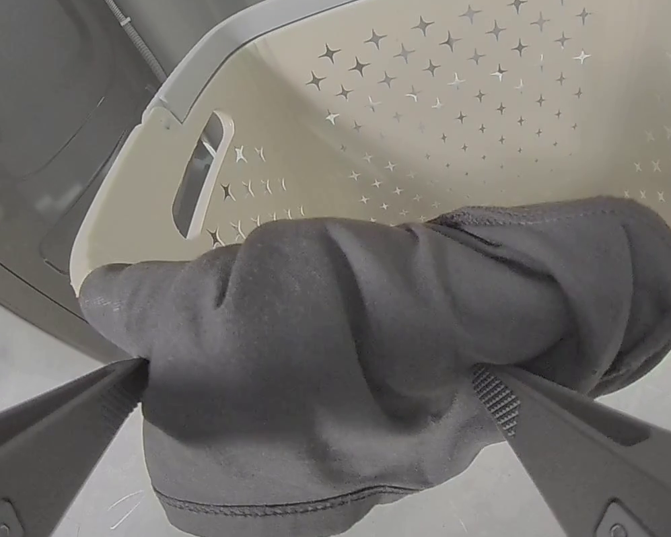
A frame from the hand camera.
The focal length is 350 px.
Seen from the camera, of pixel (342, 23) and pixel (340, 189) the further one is pixel (340, 189).
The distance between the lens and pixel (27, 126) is two hundred forty millimetres.
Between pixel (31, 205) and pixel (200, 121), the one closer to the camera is pixel (200, 121).
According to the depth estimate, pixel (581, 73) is two hundred fifty-three millimetres from the camera.
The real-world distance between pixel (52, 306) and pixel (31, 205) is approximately ninety-seven millimetres.
